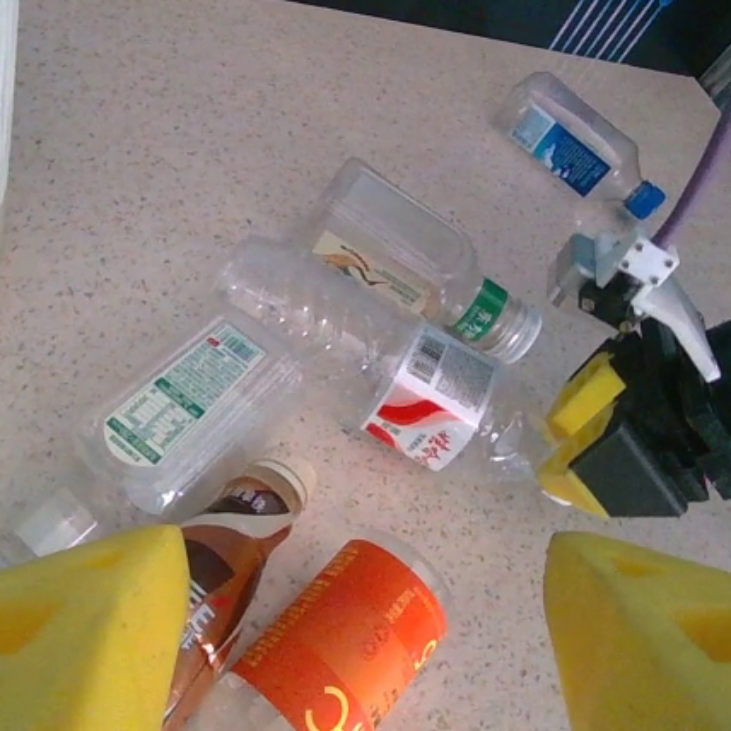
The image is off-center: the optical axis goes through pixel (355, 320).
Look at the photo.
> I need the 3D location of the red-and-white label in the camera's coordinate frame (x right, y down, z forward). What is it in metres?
(0.039, 0.044, 0.337)
